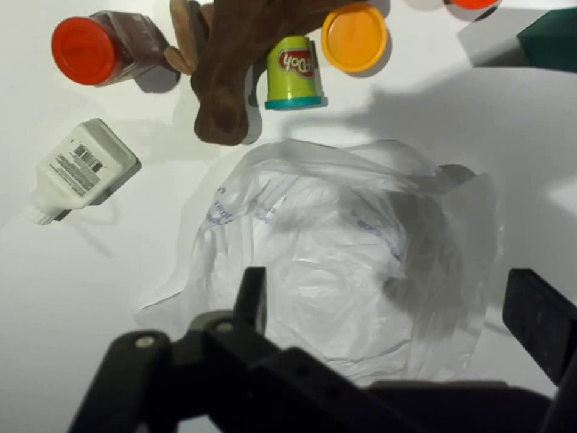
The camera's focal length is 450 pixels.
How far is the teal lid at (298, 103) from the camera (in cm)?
39.5
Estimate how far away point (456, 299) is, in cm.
48.4
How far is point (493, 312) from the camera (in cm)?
50.3
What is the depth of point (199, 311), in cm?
50.7
